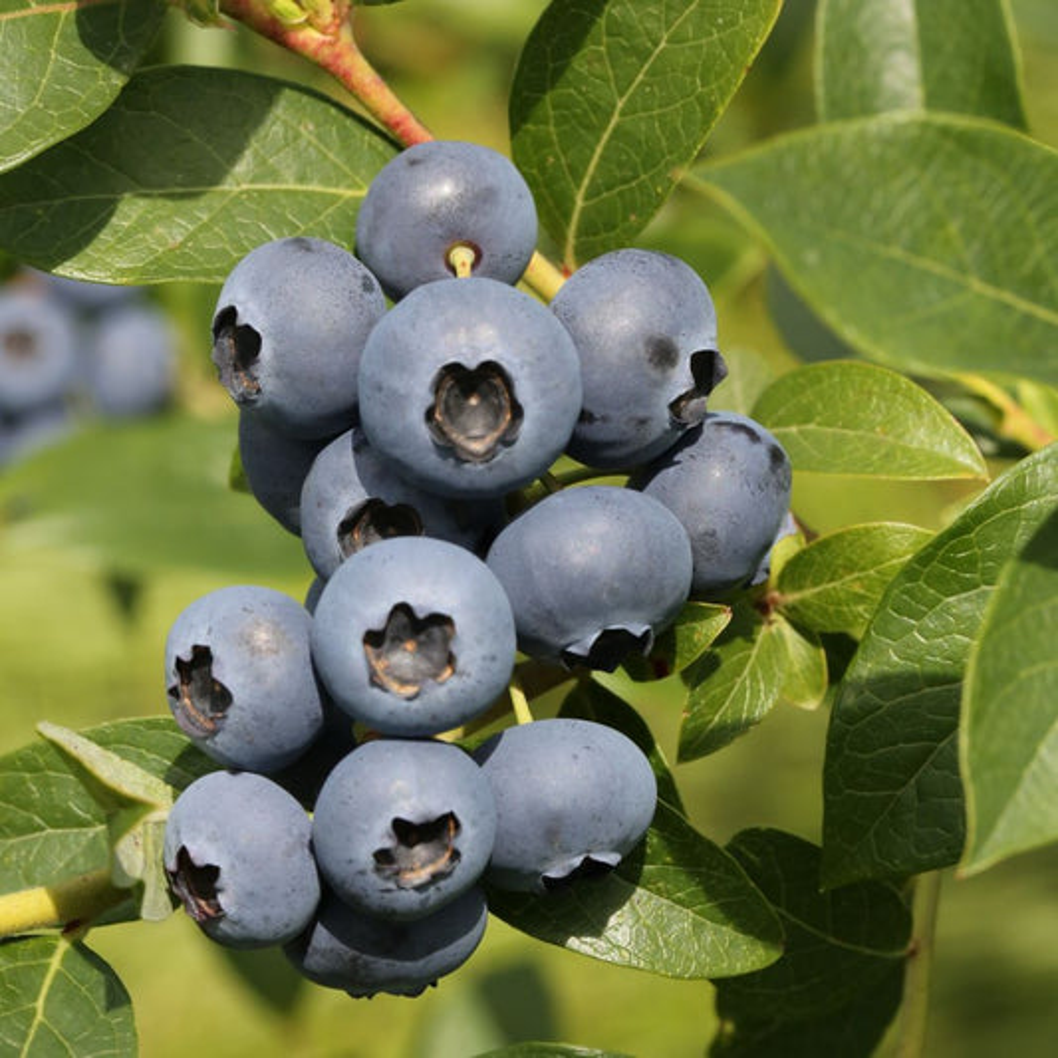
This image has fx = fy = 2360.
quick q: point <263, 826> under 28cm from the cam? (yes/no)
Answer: Yes.
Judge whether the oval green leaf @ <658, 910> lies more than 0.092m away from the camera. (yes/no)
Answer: Yes.
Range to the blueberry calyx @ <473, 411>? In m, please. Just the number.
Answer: 0.171
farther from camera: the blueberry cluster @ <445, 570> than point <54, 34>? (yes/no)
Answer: No.
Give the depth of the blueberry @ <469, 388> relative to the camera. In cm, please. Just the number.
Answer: 17.1
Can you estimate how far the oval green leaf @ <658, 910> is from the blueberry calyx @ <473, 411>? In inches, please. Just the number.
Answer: 1.7
